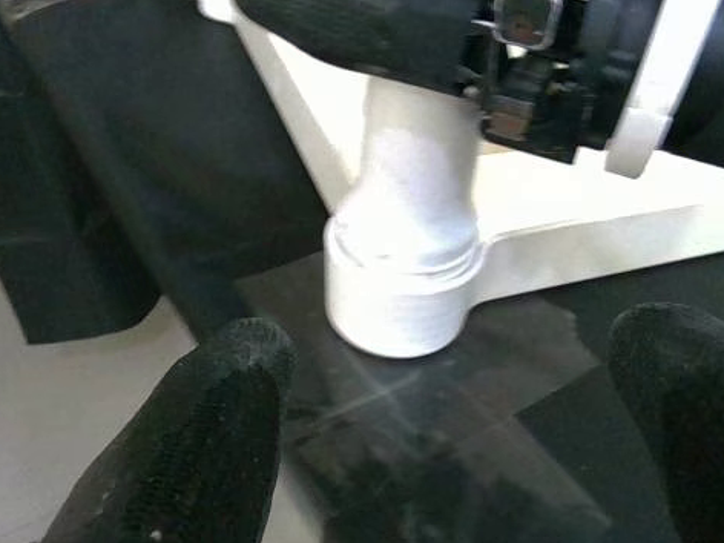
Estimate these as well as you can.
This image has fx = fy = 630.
Seen from the camera, the round corner socket near column 398, row 298 lies at a depth of 20.0cm.
Seen from the camera, pixel column 479, row 393 lies at a depth of 21.3cm.
Seen from the camera, pixel column 700, row 144 lies at a depth of 12.5cm.
Seen from the camera, pixel column 284, row 283 lies at a depth of 24.5cm.
Seen from the camera, pixel column 411, row 427 lies at a depth of 20.1cm.
Seen from the camera, pixel column 491, row 34 lies at a depth of 12.0cm.
In this image, pixel column 164, row 20 is behind pixel column 43, row 88 by roughly 6.8cm.
